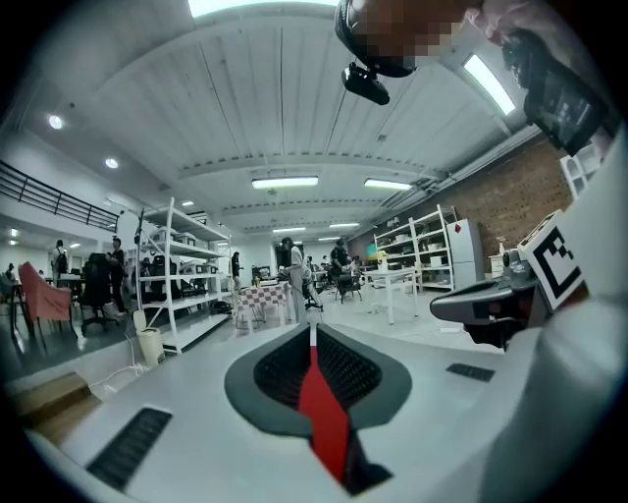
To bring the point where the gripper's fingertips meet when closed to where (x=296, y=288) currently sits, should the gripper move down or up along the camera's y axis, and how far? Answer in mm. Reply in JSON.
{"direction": "down", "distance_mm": 585}

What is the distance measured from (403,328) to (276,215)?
4540 mm

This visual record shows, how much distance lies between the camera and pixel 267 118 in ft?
4.999

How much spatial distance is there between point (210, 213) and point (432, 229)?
6.171 m

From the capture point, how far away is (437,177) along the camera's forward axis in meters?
2.713

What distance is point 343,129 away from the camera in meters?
1.843

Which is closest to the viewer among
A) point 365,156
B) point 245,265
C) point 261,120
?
point 261,120

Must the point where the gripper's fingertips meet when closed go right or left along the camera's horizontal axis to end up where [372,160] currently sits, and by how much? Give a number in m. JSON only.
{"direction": "right", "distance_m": 1.171}

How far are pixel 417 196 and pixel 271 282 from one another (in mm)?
4448

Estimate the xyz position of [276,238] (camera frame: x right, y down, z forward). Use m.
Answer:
(-1.355, -0.501, 5.539)

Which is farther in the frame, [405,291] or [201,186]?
[405,291]

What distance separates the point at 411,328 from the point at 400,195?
360.2cm

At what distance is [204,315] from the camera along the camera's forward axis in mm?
2558

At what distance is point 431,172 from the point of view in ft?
8.852

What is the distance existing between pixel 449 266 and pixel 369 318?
219.2 cm

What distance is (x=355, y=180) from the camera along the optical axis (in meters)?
3.335

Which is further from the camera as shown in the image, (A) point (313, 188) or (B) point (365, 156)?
(A) point (313, 188)

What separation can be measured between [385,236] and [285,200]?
11.545ft

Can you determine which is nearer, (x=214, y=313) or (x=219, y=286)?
(x=214, y=313)

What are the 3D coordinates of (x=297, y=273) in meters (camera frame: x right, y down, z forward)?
(-0.238, 0.378, 2.490)

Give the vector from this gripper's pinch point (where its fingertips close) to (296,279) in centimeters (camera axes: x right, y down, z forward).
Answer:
(-26.4, 42.8, 238.4)

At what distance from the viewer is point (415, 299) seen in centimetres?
209.3

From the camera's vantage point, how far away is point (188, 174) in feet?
6.700

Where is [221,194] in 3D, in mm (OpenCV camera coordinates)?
(-2176, -1382, 3116)

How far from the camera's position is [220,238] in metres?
3.075

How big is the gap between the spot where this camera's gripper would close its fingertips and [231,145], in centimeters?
274.1

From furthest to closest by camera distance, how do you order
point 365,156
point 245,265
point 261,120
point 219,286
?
1. point 245,265
2. point 219,286
3. point 365,156
4. point 261,120
